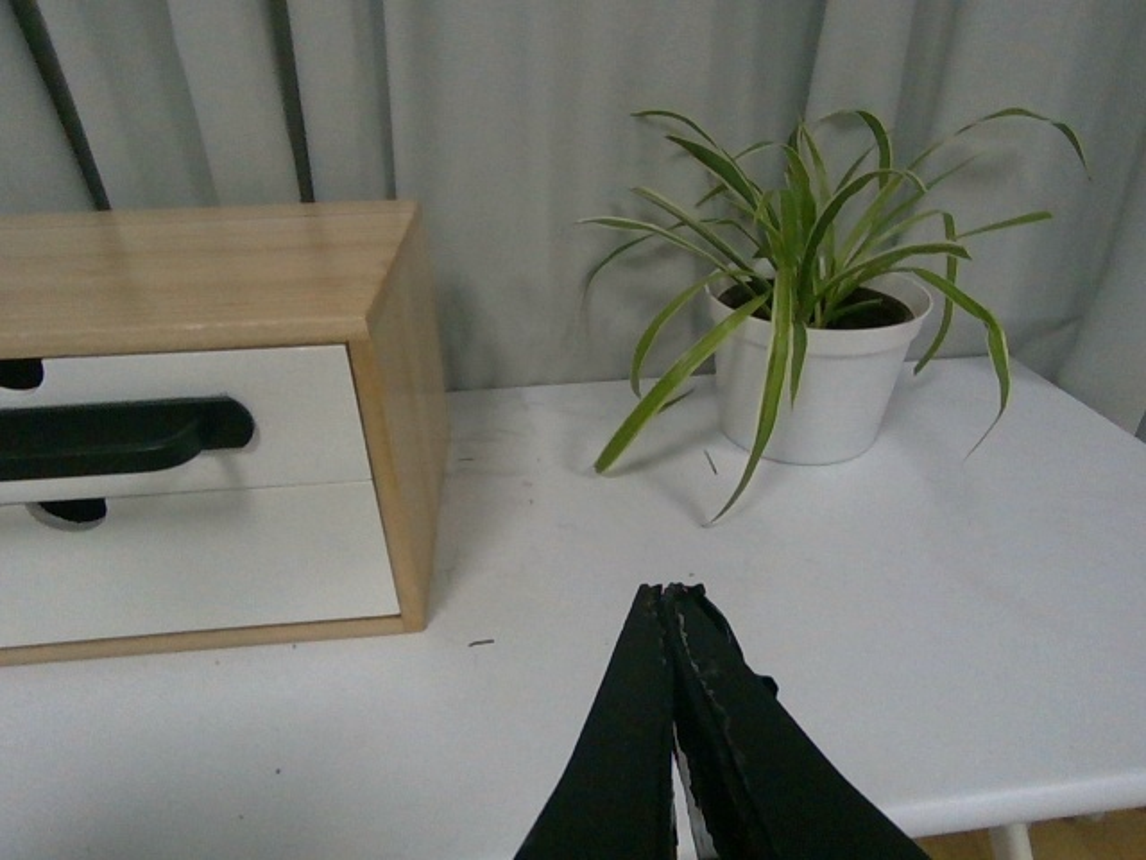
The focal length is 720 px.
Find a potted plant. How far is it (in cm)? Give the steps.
Pixel: (813, 258)
Opposite edges: (834, 114), (835, 460)
Span in pixels = sqrt((835 - 834)^2 + (460 - 114)^2) = 346 px
True span: about 28.0 cm
Distance from the camera = focal length * true span / span in pixels = 720 * 28.0 / 346 = 58.3 cm
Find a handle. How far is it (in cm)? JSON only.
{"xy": [145, 434], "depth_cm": 32.7}
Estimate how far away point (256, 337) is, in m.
0.33
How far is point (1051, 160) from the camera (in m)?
0.61
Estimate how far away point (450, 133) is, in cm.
56.4
